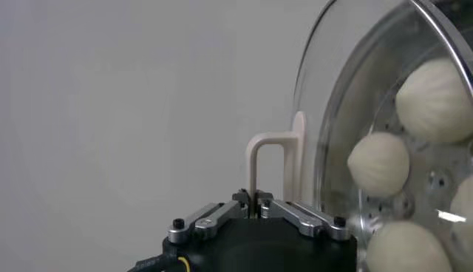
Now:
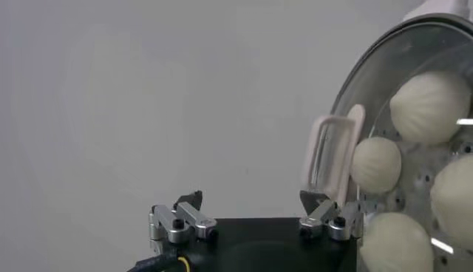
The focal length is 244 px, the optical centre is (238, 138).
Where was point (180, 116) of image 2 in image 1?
[167, 114]
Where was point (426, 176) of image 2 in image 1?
[440, 179]
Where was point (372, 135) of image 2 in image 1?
[374, 132]
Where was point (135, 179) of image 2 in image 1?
[123, 184]
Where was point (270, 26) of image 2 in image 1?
[260, 12]
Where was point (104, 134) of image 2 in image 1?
[87, 137]
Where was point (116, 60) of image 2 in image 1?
[95, 56]
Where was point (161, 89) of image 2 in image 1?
[145, 86]
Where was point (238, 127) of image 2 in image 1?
[229, 124]
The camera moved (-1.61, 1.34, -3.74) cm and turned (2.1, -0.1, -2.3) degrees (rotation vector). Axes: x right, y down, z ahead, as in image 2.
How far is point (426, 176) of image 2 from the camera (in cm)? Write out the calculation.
Match in image 1: (440, 179)
Lens distortion: small
With the camera's turn undone = (440, 179) rotated by (-2.1, 0.1, 2.3) degrees = (440, 197)
Disparity in y = 197 - 176 = 21 px
Pixels from centre = 197 - 138 = 59 px
Depth = (focal length * move down - pixels from centre * move ahead) / disparity = (244 * 1.34 - 59 * (-3.74)) / 21 = (326.96 - (-220.66)) / 21 = 547.62 / 21 = 26.1 cm
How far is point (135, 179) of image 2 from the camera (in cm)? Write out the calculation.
Match in image 1: (123, 184)
Lens distortion: small
With the camera's turn undone = (123, 184) rotated by (-2.1, 0.1, 2.3) degrees = (121, 189)
Disparity in x = 121 - 135 = -14 px
Pixels from centre = 121 - 238 = -117 px
Depth = (focal length * move right - pixels from centre * move ahead) / disparity = (244 * (-1.61) - (-117) * (-3.74)) / (-14) = (-392.84 - 437.58) / (-14) = -830.42 / (-14) = 59.3 cm
